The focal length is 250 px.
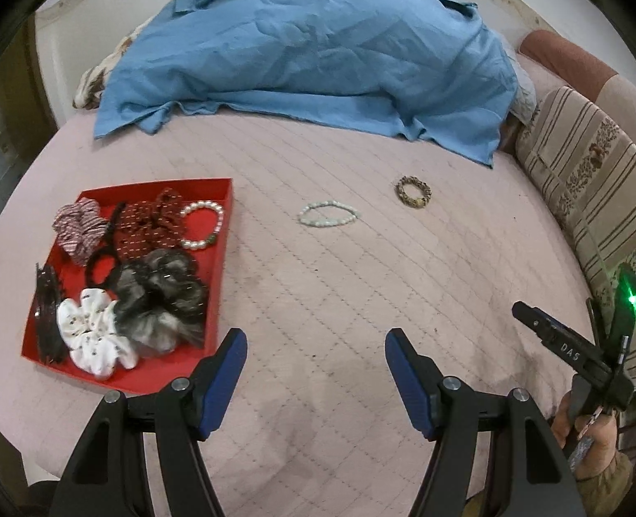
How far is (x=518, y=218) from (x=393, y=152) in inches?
11.28

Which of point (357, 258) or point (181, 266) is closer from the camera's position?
point (181, 266)

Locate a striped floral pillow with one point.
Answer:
(587,188)

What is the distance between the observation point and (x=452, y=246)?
1.029 ft

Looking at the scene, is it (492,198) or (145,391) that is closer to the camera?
(145,391)

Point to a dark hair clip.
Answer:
(47,311)

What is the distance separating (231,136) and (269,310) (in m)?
0.311

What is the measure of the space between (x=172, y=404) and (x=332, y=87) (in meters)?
0.539

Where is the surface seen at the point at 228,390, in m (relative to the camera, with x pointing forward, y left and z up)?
(0.083, 0.034, -0.050)

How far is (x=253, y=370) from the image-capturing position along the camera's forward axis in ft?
0.639

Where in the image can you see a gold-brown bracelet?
(413, 192)

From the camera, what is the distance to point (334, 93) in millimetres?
439

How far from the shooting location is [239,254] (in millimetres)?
257

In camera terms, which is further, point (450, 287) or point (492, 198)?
point (492, 198)

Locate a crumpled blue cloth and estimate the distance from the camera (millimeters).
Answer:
(303,60), 375 millimeters

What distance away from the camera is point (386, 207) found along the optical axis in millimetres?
333

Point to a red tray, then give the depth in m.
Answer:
(226,188), 0.278 m

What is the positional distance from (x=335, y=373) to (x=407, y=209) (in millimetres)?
242

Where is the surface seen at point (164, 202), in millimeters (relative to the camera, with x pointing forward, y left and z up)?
(235, 167, 61)

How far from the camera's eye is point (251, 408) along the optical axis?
175mm

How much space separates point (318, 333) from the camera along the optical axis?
0.224 meters

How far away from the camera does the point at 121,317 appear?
6.17 inches

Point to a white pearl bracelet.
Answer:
(204, 229)
